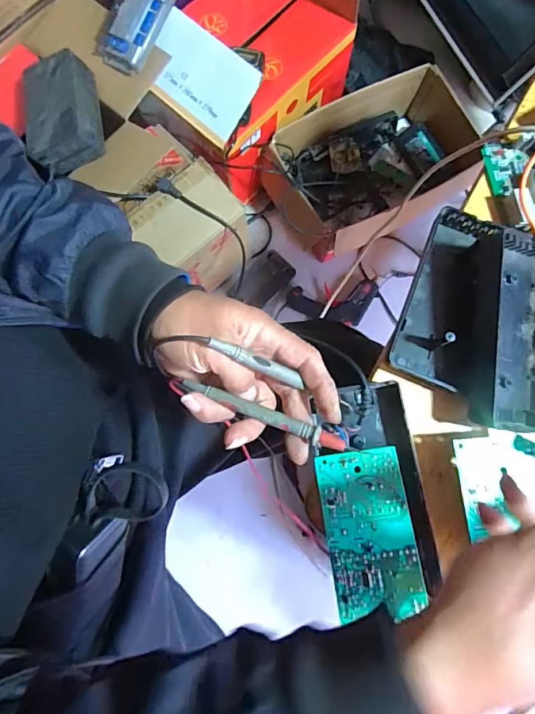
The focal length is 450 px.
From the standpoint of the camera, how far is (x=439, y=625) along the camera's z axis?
24.6cm

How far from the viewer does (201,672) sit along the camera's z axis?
0.270 meters

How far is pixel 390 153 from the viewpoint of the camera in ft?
3.173

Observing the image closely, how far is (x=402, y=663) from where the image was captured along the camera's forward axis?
24.2 cm

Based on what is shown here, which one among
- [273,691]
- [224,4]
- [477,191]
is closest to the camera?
[273,691]

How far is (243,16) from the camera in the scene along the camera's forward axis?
769mm

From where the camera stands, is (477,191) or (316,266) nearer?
(477,191)

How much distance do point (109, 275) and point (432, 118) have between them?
2.973 feet

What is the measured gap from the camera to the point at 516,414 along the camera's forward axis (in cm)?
41.5

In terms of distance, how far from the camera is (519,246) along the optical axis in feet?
1.298

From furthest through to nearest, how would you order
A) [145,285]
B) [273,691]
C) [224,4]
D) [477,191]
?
[224,4], [477,191], [145,285], [273,691]

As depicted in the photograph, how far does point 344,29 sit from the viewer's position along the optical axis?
76.0 cm

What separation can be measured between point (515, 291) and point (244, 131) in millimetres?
559

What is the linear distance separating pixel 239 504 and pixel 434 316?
64.7 cm

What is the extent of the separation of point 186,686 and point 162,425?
282mm

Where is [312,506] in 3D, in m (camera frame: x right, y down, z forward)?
(0.041, 0.119, 0.425)

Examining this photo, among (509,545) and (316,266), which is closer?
(509,545)

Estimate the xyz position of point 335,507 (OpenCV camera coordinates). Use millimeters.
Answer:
(55, 110, 388)

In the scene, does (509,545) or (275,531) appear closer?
(509,545)

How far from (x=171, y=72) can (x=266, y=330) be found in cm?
64.4

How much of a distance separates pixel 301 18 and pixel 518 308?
759 mm

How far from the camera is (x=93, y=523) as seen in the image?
39.9 cm

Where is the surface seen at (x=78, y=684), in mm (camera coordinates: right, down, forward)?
(-105, 173, 292)
